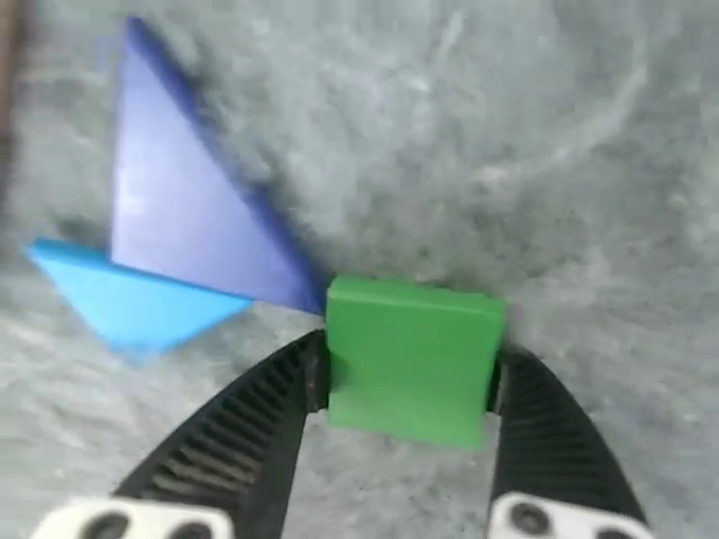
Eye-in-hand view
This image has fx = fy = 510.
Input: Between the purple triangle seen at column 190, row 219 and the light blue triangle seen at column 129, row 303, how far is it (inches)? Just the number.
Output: 0.9
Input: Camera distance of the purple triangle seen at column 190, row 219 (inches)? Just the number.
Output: 4.1
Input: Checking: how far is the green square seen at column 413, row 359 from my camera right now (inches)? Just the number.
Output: 4.3
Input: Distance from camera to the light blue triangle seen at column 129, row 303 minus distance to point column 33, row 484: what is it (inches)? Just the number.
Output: -1.3
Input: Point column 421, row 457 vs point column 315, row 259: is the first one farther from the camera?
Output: Yes
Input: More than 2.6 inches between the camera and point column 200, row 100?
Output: Yes
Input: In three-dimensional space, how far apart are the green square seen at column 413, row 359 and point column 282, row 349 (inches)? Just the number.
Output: 1.1
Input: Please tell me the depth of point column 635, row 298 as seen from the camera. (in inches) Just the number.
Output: 4.5
